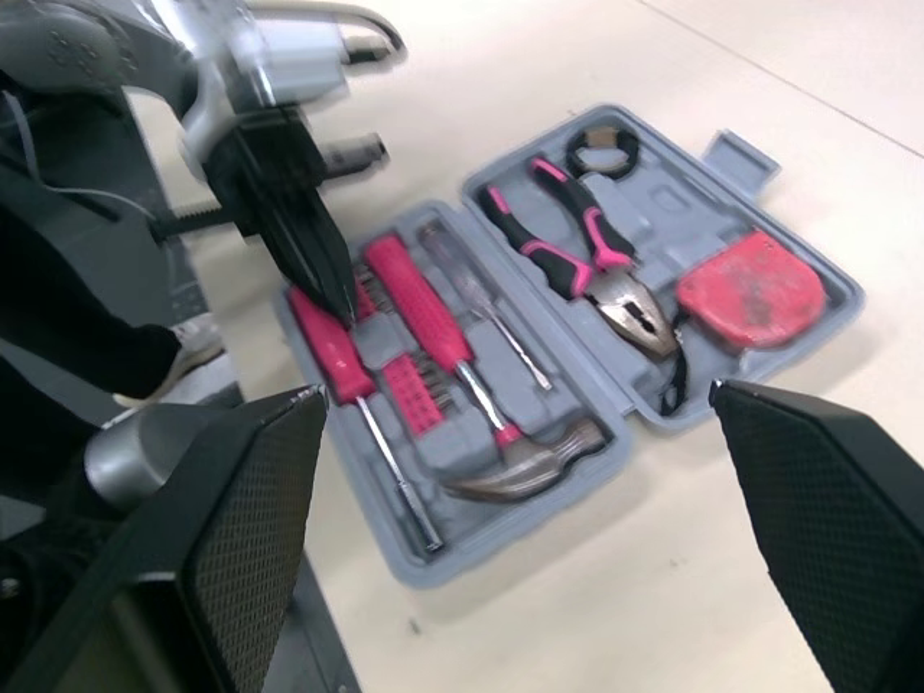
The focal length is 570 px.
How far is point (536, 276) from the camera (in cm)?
30.1
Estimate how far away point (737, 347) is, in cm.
25.8
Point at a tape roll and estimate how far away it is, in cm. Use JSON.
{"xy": [604, 150], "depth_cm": 34.9}
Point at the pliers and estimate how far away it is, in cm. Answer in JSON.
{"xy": [624, 305], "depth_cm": 28.0}
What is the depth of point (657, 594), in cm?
22.3
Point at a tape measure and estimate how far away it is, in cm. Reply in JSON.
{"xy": [751, 289], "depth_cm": 26.5}
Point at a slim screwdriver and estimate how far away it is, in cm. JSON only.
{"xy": [482, 311], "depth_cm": 29.8}
